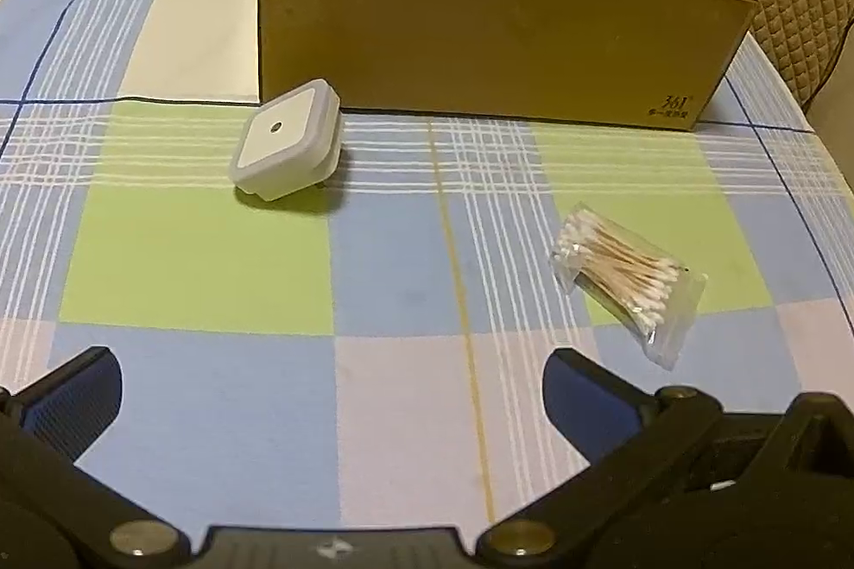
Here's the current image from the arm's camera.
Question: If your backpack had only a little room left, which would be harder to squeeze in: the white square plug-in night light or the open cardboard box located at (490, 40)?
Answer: the open cardboard box

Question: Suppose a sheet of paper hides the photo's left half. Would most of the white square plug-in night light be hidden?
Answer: yes

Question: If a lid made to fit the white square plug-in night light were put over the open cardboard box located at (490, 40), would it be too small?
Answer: yes

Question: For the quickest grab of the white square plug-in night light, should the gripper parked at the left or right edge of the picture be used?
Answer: left

